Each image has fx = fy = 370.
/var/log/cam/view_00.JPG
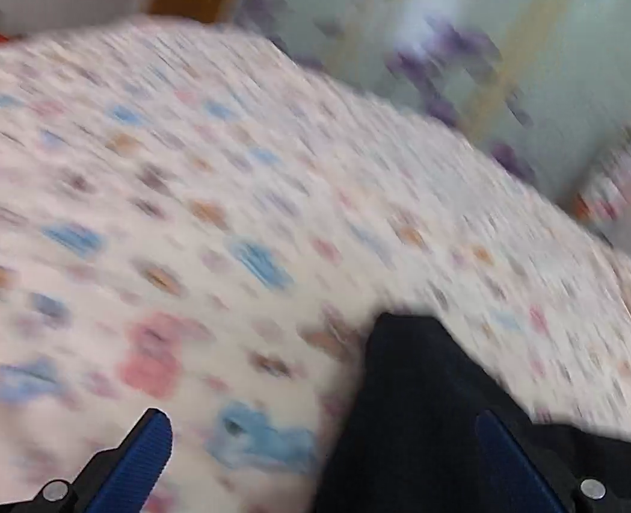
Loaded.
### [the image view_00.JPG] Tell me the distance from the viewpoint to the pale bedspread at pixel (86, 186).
0.231 m

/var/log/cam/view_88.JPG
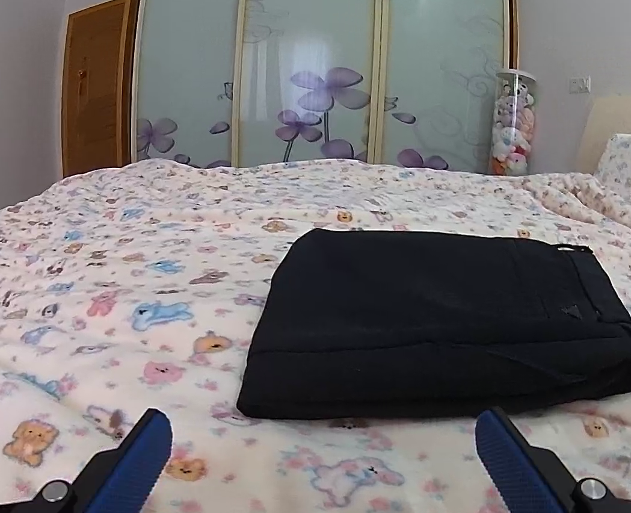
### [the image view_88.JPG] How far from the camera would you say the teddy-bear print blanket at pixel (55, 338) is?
0.240 m

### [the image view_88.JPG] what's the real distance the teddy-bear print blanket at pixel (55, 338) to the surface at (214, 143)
2.151 m

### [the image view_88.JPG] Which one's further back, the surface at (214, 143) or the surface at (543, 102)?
the surface at (214, 143)

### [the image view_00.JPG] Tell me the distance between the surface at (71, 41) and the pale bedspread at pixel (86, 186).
0.405 m

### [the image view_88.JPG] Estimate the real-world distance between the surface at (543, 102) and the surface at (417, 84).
0.770 m

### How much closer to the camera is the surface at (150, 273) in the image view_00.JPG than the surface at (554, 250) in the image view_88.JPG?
0.130 m

